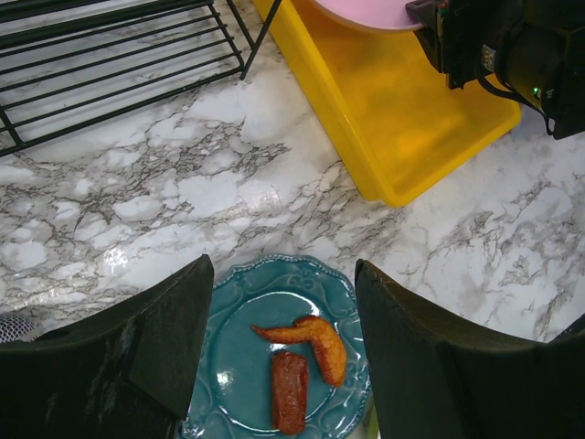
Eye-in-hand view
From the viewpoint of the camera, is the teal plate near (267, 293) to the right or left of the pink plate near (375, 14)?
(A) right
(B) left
(B)
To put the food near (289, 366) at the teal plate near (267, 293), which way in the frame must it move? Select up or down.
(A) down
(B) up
(B)
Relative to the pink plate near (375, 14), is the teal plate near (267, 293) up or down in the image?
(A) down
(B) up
(A)
